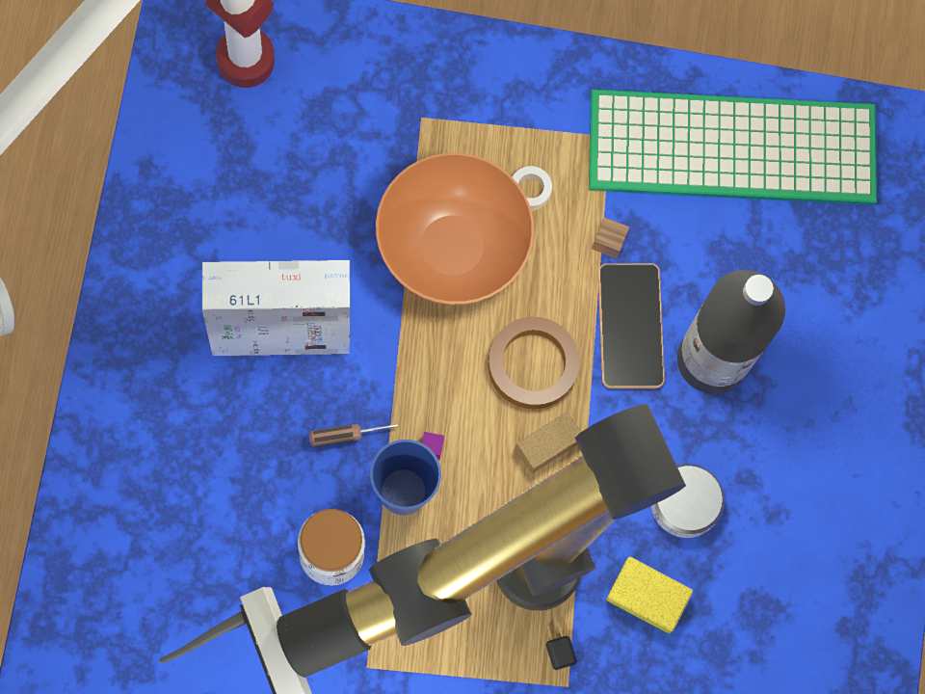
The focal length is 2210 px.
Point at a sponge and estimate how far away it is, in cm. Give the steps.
Location: (648, 595)
Edge pixels: (617, 578), (682, 613)
Span in the image = sqrt((682 - 617)^2 + (613 - 578)^2) = 74 px
True span: about 8.5 cm
Distance = focal length * true span / span in the image = 2210 * 8.5 / 74 = 253.9 cm
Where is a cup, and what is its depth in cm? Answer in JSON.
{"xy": [405, 475], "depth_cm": 263.2}
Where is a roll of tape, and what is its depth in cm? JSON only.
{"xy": [540, 177], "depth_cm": 272.2}
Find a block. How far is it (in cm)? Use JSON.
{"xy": [434, 442], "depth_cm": 262.3}
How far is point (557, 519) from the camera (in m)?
2.14
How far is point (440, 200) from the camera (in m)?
2.71
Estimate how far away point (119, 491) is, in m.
2.62
